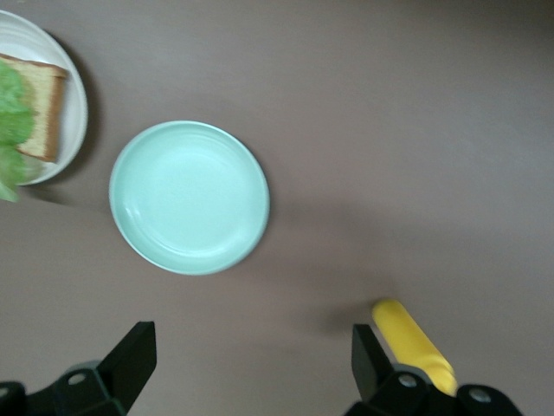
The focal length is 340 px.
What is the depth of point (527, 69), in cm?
42.5
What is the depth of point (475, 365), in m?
0.518
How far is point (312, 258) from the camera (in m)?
0.476
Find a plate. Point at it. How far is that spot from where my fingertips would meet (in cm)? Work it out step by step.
Where the fingertips would meet: at (257, 331), depth ≈ 16.4 cm
Plate: at (189, 192), depth ≈ 44.4 cm
Ahead = object depth - fingertip depth = 44.4 - 16.4 = 28.0 cm
Right of the fingertips ≈ -10.8 cm
Down from the fingertips ≈ -8.2 cm
Distance = sqrt(ahead^2 + right^2 + down^2) = sqrt(28.0^2 + (-10.8)^2 + (-8.2)^2) = 31.1 cm
